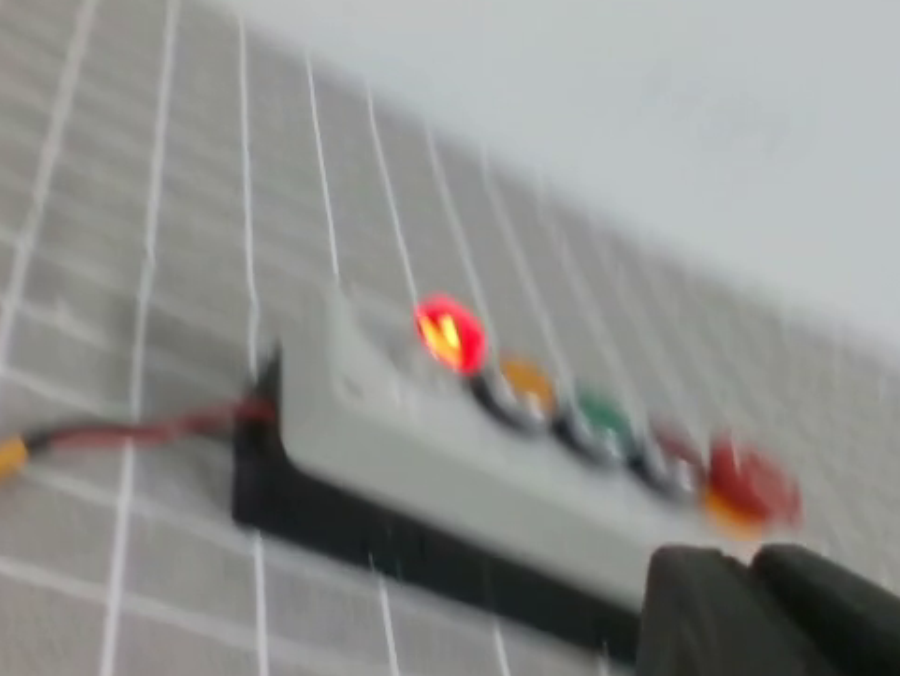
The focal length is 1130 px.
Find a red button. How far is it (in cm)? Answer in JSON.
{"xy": [751, 480], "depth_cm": 39.7}
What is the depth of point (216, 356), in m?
0.43
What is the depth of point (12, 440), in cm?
34.5
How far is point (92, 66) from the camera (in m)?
0.56
